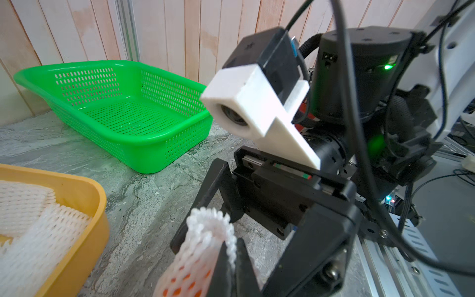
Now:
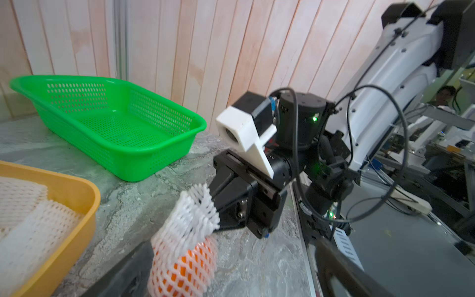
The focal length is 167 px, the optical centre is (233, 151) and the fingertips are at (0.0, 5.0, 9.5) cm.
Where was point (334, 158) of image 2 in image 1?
[413, 130]
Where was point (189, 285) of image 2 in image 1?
out of view
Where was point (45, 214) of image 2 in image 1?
[51, 222]
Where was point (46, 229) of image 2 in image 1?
[53, 238]
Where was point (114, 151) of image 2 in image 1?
[122, 142]
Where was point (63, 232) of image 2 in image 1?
[73, 241]
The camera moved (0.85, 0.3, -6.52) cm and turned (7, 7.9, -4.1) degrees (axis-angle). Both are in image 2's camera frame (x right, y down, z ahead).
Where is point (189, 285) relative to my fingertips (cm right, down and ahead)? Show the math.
Match in image 1: out of view, so can't triangulate
Depth by eye ≈ 13.9 cm
Right of the camera ≈ -3.6 cm
Down from the camera ≈ 10.5 cm
From the fingertips = (right, down, depth) - fingertips = (-3.6, 10.5, 13.9) - (0.0, 5.0, 9.5) = (-3.6, 5.5, 4.4) cm
Between the fingers? no
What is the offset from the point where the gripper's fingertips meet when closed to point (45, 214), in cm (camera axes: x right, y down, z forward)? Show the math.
Match in image 1: (51, 222)
Lens distortion: small
Corrected for the turn = (51, 222) rotated by (-7, -7.9, 4.1) degrees = (-32, 247)
Shift in x = -32 - 45 = -77 px
Pixels from centre = -32 - 233 = -265 px
Depth = (focal length · move right - pixels from centre · move ahead) / shift = (167 · 0.85 - (-265) · (-6.52)) / (-77) = (141.95 - 1727.8) / (-77) = -1585.85 / (-77) = 20.6 cm
Right of the camera ≈ -23.4 cm
Down from the camera ≈ 7.3 cm
From the fingertips = (right, down, depth) - fingertips = (-23.4, 7.3, 20.6) - (0.0, 5.0, 9.5) = (-23.4, 2.3, 11.1) cm
Between the fingers? no
